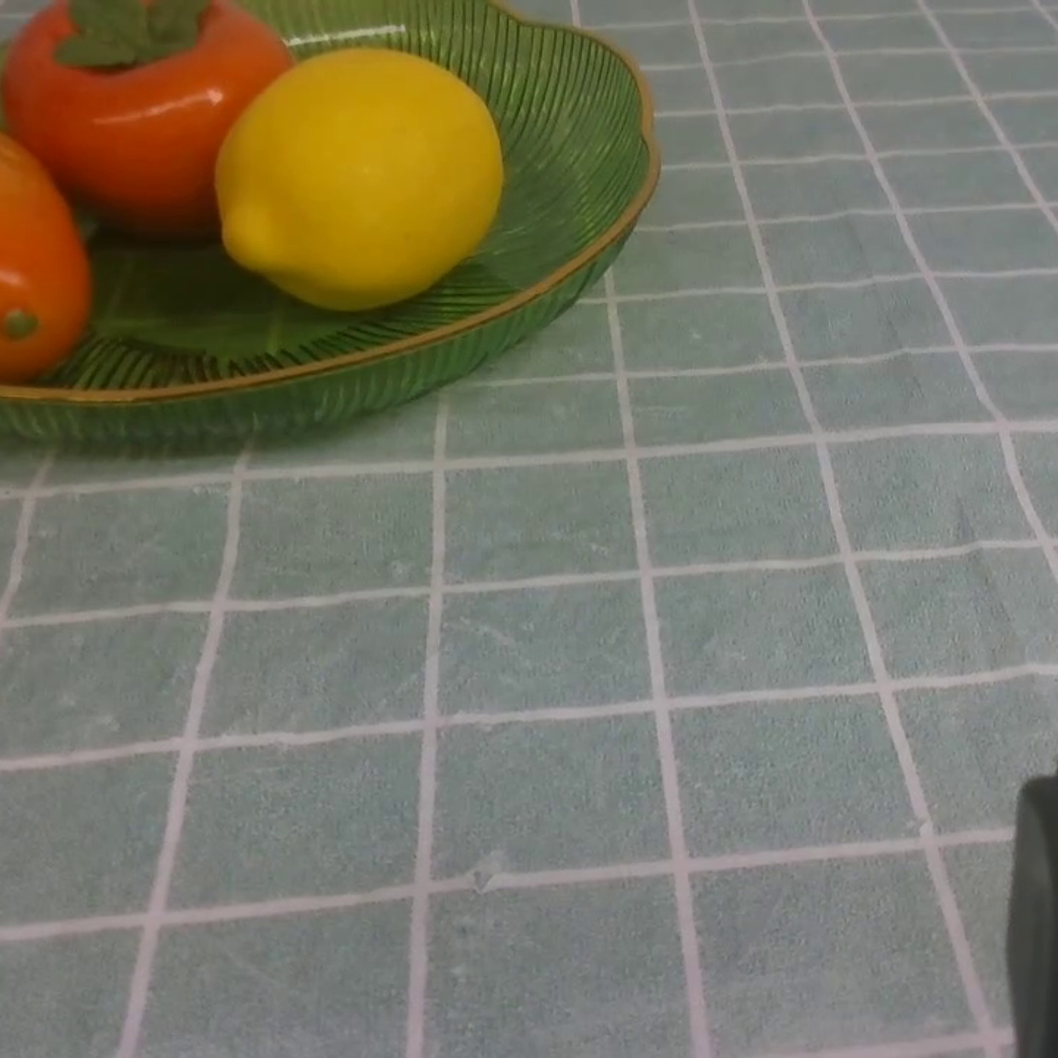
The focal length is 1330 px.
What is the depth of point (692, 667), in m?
0.29
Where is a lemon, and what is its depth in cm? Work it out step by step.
Location: (360, 152)
Edge pixels: (292, 294), (429, 61)
Apparent span = sqrt((429 - 292)^2 + (294 - 61)^2) = 270 px
Real span: about 7.6 cm
Depth = focal length * real span / apparent span = 1330 * 7.6 / 270 = 37.4 cm
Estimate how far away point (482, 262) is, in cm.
41.3
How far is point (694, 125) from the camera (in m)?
0.48
